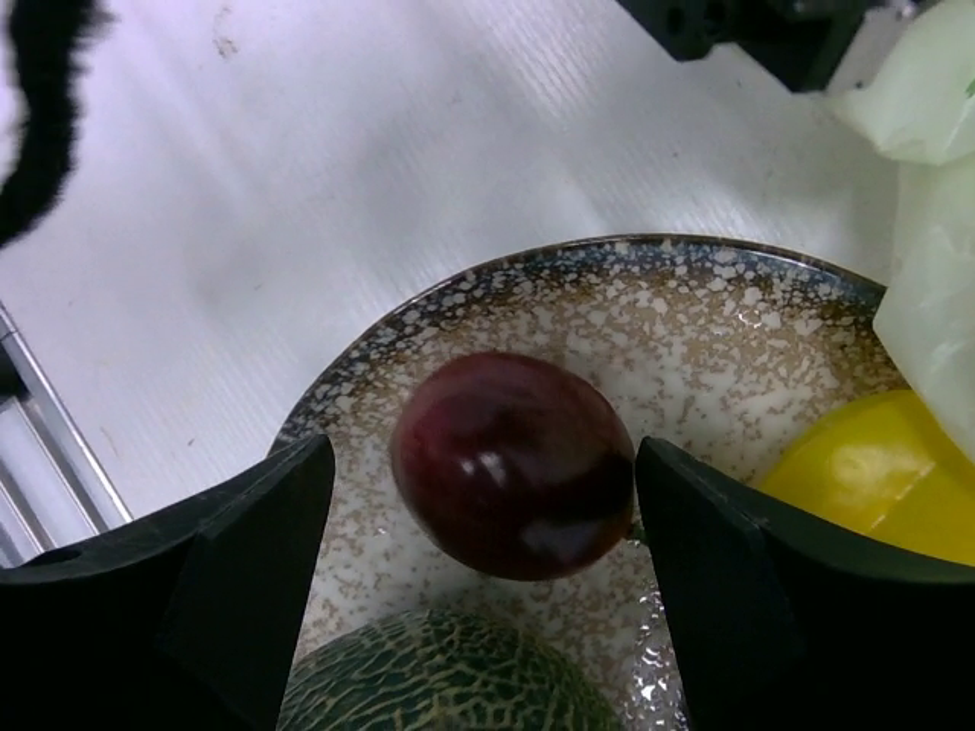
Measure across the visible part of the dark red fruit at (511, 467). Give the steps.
True size ≈ 5.6 cm
Endpoints: (511, 354), (511, 579)
Size in pixels = 579 − 354 = 225 px
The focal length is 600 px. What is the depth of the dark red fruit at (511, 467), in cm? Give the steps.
Depth = focal length × true size / size in pixels = 600 × 5.6 / 225 = 14.9 cm
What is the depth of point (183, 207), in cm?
21.3
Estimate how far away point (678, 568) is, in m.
0.113
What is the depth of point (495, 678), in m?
0.132
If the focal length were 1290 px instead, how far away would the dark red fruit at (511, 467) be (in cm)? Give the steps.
Depth = focal length × true size / size in pixels = 1290 × 5.6 / 225 = 32.1 cm
